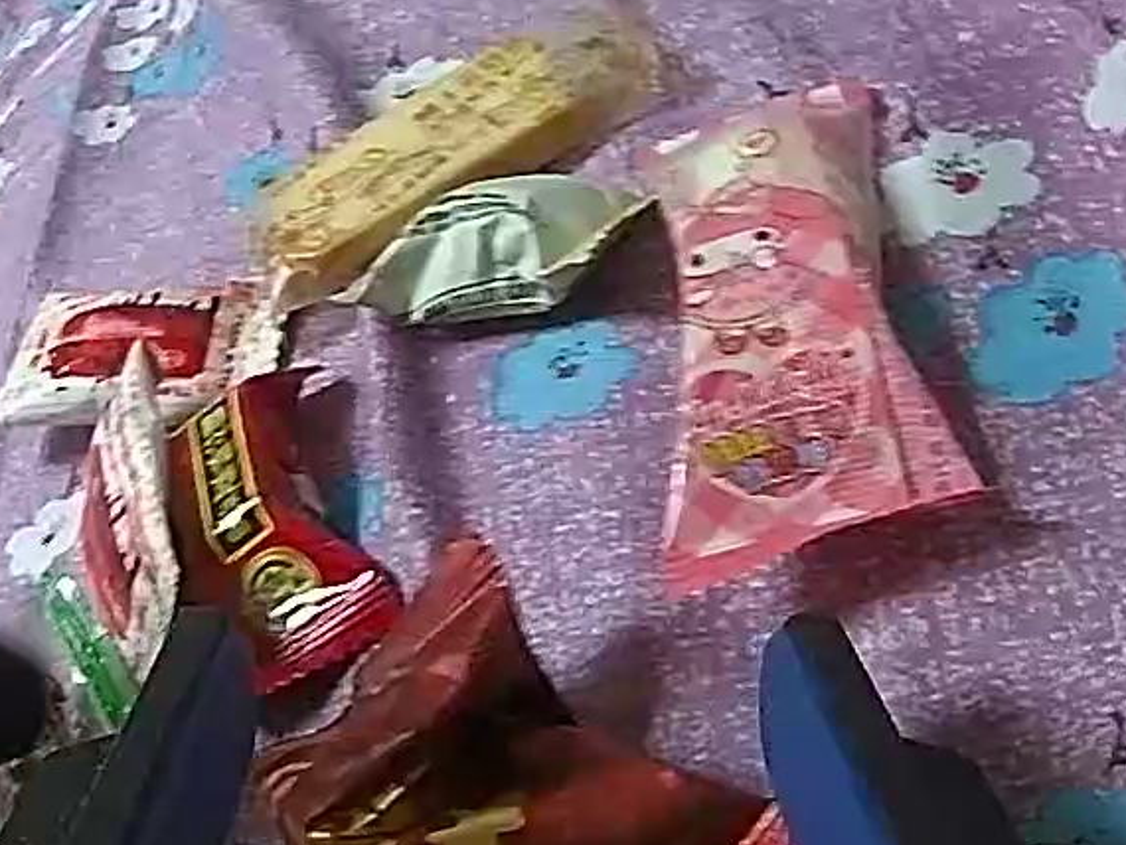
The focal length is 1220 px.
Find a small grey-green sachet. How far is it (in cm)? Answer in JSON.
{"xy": [502, 243], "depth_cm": 19.8}
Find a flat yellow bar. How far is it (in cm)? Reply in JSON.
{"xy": [463, 145], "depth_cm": 23.3}
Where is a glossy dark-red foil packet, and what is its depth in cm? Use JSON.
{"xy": [502, 836], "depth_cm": 12.1}
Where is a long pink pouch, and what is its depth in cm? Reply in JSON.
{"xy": [808, 322], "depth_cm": 15.1}
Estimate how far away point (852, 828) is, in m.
0.089
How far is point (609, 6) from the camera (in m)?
0.255
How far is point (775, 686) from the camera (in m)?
0.115
